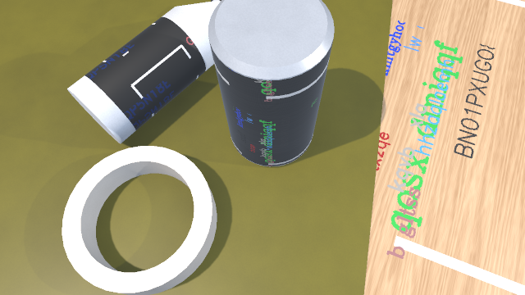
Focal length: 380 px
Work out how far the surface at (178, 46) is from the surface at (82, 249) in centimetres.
15.5
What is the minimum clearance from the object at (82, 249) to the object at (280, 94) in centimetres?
3.4
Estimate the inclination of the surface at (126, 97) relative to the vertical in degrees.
45
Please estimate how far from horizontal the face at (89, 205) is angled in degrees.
90
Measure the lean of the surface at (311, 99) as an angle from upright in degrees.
0
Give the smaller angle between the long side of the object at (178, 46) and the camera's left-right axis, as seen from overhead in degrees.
47
